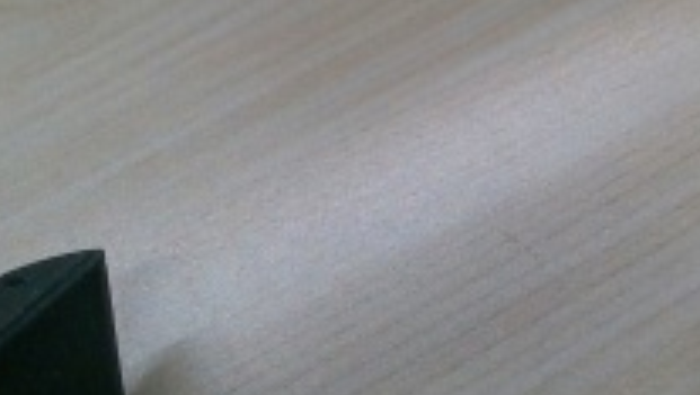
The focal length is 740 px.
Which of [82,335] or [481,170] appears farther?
[481,170]

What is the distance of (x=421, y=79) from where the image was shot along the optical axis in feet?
0.403

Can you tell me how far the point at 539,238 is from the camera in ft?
0.352

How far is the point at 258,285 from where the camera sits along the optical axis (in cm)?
10.7

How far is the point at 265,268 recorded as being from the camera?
0.356 ft

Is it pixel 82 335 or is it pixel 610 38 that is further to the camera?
pixel 610 38

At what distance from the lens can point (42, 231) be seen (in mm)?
114

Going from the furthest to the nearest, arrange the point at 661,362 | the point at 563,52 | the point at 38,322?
the point at 563,52, the point at 661,362, the point at 38,322

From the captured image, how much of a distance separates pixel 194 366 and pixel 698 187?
0.079m

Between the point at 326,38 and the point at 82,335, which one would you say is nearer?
the point at 82,335

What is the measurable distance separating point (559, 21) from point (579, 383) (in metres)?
0.064

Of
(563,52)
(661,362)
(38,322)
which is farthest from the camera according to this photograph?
(563,52)

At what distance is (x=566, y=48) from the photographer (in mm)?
124

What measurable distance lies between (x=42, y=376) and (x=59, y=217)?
47 mm

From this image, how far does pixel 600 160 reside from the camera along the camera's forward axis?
113 mm

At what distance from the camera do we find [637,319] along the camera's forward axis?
100mm

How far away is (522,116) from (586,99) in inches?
0.44

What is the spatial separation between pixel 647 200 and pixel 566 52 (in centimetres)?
3.0

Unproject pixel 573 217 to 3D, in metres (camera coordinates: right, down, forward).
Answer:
(0.034, 0.003, 0.109)

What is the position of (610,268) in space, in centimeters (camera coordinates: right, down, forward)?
(3.8, 1.0, 10.4)

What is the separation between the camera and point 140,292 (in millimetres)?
108

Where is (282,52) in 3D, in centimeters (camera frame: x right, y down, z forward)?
(-1.1, -2.5, 12.8)

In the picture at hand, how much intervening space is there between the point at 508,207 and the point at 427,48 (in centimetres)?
3.3
